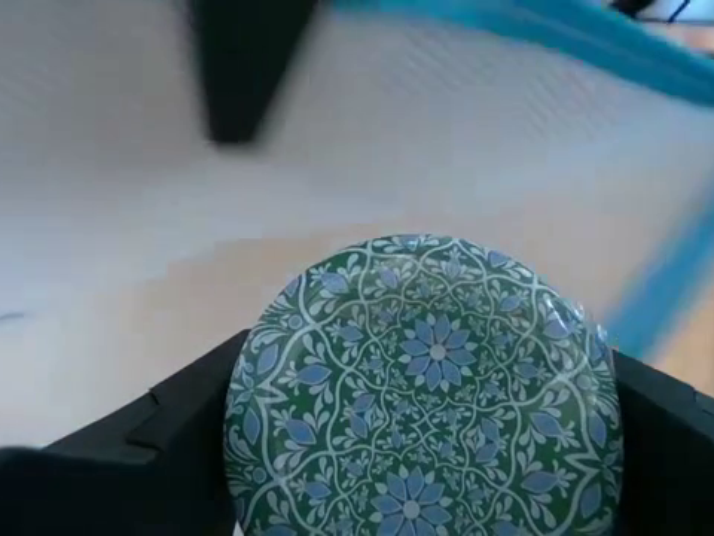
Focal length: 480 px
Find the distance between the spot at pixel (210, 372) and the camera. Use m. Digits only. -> 0.081
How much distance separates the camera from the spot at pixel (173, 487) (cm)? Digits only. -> 6.1
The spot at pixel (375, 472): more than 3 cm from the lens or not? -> Yes
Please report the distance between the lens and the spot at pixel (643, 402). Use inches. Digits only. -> 2.8
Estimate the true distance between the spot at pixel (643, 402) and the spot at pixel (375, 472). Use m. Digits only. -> 0.041
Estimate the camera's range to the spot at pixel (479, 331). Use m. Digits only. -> 0.074
